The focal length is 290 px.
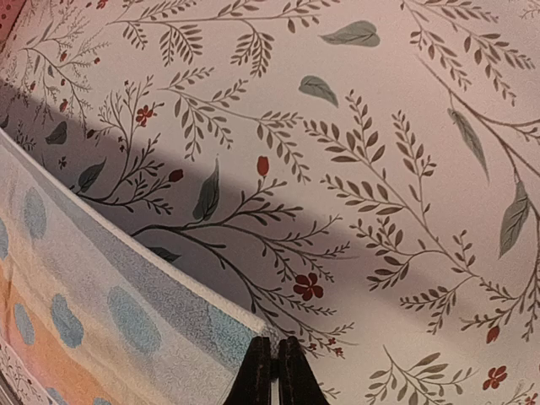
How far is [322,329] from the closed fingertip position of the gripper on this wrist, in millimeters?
48

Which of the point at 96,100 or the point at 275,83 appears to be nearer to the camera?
the point at 275,83

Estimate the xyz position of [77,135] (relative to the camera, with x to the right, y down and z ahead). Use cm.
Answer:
(-14.5, -4.9, 17.7)

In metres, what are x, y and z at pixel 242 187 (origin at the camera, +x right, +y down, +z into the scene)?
(-0.015, -0.006, 0.145)

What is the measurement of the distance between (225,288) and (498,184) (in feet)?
0.498

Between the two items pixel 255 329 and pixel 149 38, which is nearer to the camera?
pixel 255 329

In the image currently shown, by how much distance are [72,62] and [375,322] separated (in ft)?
0.953

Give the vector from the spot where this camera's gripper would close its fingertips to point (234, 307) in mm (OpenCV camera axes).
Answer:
(-17, -6, 24)

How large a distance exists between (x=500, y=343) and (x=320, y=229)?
0.406 feet

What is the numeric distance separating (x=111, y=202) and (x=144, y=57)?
98 mm

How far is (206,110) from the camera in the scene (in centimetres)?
15.1

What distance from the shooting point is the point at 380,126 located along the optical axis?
0.129 m

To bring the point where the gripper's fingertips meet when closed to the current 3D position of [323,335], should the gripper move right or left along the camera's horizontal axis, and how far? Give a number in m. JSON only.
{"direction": "right", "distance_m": 0.025}

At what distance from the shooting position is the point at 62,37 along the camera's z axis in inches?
7.63

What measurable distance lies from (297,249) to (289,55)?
0.102m

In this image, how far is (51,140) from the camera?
186 mm

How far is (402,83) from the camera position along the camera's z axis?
127mm

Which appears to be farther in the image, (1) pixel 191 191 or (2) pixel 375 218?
(1) pixel 191 191

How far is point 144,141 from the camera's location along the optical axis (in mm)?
161

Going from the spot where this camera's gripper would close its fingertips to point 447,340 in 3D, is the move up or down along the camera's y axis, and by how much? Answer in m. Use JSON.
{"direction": "down", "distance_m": 0.020}

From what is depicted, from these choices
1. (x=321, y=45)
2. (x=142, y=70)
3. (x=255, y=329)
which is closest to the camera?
(x=255, y=329)

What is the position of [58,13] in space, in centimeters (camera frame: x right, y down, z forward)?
(-22.6, -19.9, 20.1)

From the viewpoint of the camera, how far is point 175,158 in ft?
0.508

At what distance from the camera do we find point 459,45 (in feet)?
0.390

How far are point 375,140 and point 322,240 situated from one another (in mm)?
54

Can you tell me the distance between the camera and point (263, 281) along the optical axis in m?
0.141

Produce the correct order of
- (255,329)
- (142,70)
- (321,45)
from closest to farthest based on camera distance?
1. (255,329)
2. (321,45)
3. (142,70)
